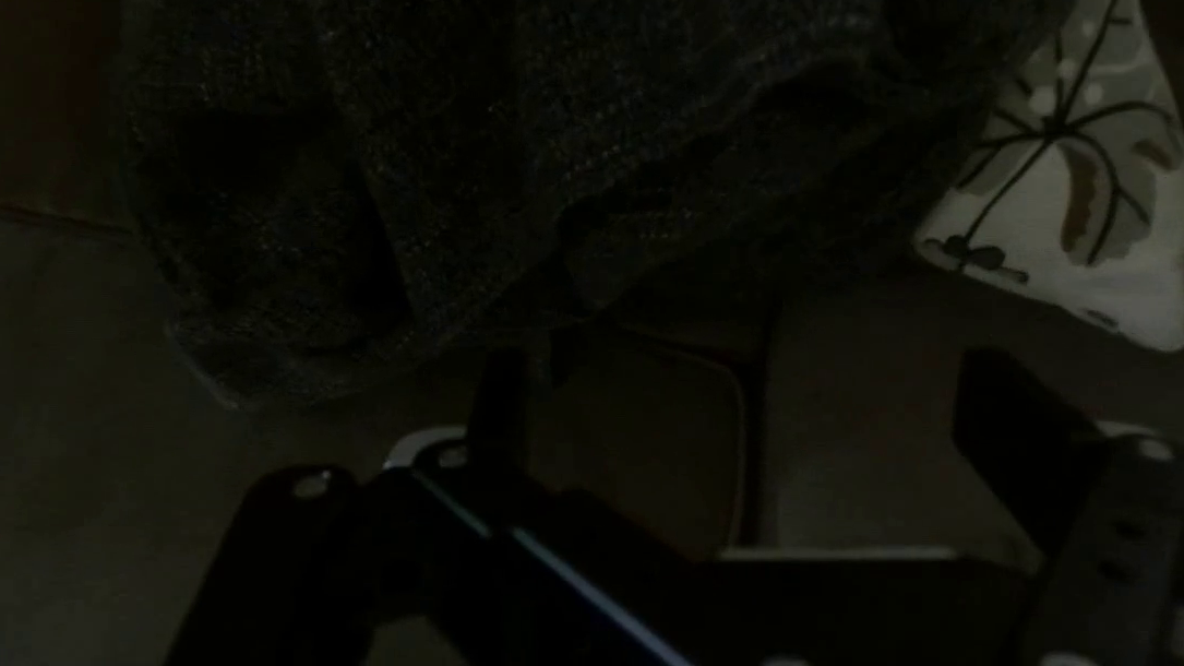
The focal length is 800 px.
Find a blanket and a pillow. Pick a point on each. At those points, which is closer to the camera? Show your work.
Blanket: pixel (569, 67), depth ≈ 24.3 cm
Pillow: pixel (1088, 174), depth ≈ 28.8 cm
Depths: 24.3 < 28.8
Closer to the camera: blanket
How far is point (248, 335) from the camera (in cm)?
35.5
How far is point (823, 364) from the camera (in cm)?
47.4
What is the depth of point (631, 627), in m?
0.077
